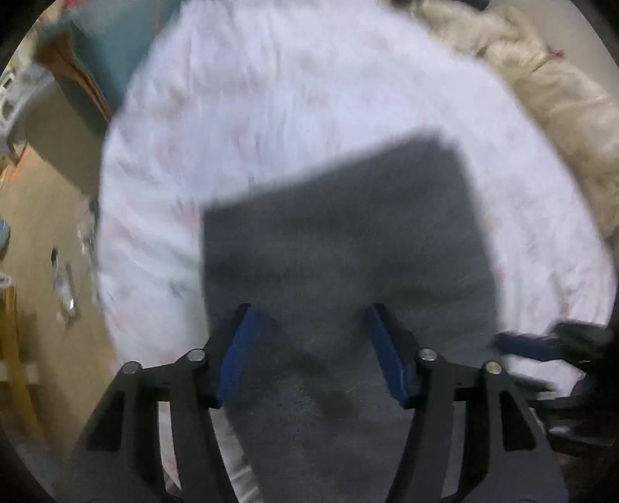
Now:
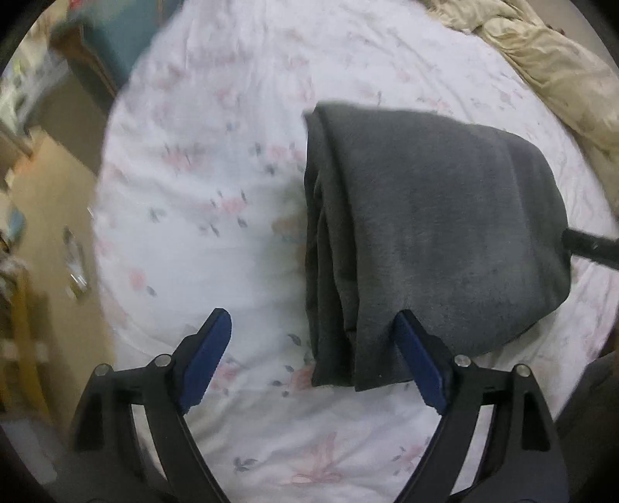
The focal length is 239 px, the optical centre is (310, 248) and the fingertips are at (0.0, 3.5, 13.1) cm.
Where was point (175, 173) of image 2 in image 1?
[192, 236]
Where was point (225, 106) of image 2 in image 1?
[243, 149]
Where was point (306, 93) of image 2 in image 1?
[332, 138]
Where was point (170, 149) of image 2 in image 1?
[183, 204]
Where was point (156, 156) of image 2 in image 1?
[167, 212]
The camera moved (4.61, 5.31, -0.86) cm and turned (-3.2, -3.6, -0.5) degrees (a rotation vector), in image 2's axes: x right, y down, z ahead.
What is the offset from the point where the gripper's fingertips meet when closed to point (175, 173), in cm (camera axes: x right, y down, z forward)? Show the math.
In image 1: (192, 236)
Lens distortion: too large to triangulate
Depth by eye: about 20.5 cm
Right of the camera: about -13.7 cm
Down from the camera: about -7.6 cm
Offset = (right, down, depth) - fingertips = (-13.7, -7.6, 20.5) - (0.0, 3.5, 13.1) = (-13.7, -11.1, 7.4) cm
If I closed now, would that point be between the fingertips? no
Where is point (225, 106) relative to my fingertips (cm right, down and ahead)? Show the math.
In image 1: (243, 149)
Lens distortion: too large to triangulate
Depth by eye: about 23.8 cm
Right of the camera: about -10.2 cm
Down from the camera: about -17.2 cm
Offset = (right, down, depth) - fingertips = (-10.2, -17.2, 23.8) - (0.0, 3.5, 13.1) = (-10.2, -20.7, 10.7) cm
If I closed now, would that point be between the fingertips? no
